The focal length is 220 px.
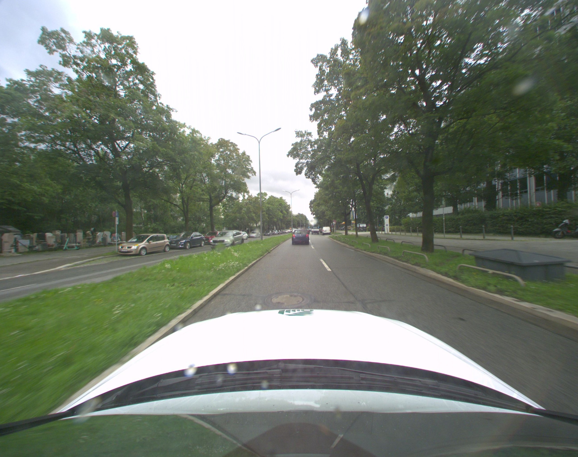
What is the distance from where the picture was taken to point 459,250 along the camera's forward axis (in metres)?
10.1

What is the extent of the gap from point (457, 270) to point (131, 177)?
76.7 ft

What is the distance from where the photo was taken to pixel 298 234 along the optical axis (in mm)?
20024

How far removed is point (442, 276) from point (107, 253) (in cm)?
1979

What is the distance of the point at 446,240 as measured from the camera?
14.9 metres

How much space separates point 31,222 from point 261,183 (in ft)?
92.8

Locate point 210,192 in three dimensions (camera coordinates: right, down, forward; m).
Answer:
(-12.06, -5.03, 31.47)

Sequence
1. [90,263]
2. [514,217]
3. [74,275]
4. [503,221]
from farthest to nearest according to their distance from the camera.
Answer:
[503,221] → [514,217] → [90,263] → [74,275]

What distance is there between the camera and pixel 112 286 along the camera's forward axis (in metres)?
5.08

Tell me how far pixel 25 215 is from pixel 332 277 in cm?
3657

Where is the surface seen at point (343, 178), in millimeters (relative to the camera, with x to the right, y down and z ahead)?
(4395, -4164, 18648)

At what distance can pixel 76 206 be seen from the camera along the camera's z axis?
30692mm

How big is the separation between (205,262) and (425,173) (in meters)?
9.84

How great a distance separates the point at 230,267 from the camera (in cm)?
693

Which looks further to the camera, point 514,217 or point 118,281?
point 514,217

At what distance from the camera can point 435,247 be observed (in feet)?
36.1

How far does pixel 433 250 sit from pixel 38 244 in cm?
3005

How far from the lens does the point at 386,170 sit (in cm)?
1005

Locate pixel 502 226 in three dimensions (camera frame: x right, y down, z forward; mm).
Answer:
(17768, -93, 18321)

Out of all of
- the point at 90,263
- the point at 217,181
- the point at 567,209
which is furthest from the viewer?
the point at 217,181

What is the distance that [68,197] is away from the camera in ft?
84.9

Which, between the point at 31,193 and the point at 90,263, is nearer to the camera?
the point at 90,263

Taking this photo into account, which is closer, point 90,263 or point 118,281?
point 118,281
